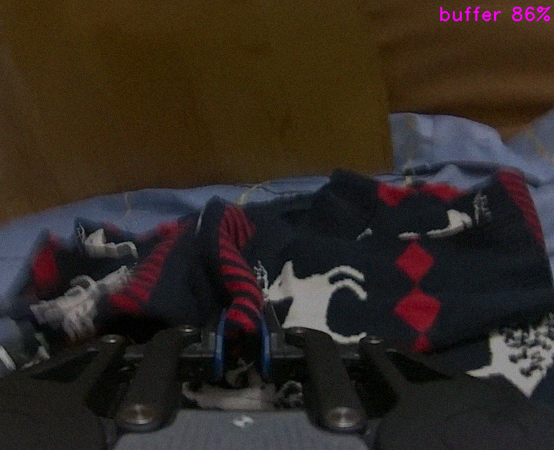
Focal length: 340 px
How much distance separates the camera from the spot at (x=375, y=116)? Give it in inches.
10.8 in
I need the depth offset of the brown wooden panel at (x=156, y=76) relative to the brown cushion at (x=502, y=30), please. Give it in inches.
3.4 in
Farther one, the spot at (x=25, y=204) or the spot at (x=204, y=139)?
the spot at (x=25, y=204)
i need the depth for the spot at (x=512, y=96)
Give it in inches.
9.2 in
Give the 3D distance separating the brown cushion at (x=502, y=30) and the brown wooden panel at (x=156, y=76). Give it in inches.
12.6 in
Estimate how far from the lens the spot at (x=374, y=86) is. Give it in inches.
10.3 in
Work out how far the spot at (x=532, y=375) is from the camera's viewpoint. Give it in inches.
4.6 in
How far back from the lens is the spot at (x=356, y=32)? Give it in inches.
9.6 in
